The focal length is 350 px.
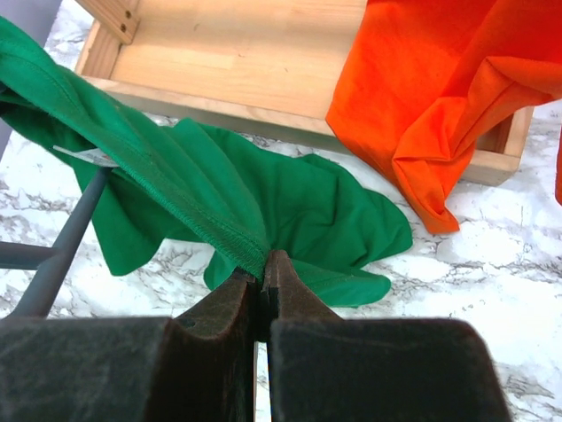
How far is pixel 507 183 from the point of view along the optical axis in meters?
0.370

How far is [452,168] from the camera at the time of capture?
1.103ft

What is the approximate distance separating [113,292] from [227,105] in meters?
0.295

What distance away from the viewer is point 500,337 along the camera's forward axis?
0.347 meters

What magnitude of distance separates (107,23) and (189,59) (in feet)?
0.409

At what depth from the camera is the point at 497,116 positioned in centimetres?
29.5

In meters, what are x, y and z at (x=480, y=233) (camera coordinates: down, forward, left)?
(0.024, 0.369, -0.213)

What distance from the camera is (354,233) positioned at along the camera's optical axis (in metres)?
0.376

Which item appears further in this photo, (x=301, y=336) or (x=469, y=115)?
(x=469, y=115)

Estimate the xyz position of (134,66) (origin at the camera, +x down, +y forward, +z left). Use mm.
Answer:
(-220, 526, 222)

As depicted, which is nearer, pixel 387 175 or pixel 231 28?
pixel 387 175

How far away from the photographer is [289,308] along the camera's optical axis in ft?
0.273

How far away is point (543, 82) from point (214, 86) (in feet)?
1.256

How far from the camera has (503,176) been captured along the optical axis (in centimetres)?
34.1

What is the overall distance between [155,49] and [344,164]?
0.339 m

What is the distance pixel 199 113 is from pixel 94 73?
19.7cm

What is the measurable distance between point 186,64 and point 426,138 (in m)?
0.351

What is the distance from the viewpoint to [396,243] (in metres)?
0.376

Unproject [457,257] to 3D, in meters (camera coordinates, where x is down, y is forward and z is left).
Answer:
(0.050, 0.371, -0.189)

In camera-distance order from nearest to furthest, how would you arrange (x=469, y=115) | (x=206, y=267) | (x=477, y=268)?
(x=469, y=115), (x=477, y=268), (x=206, y=267)

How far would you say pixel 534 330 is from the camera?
34.1cm

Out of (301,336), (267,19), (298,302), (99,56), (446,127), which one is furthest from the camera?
(99,56)
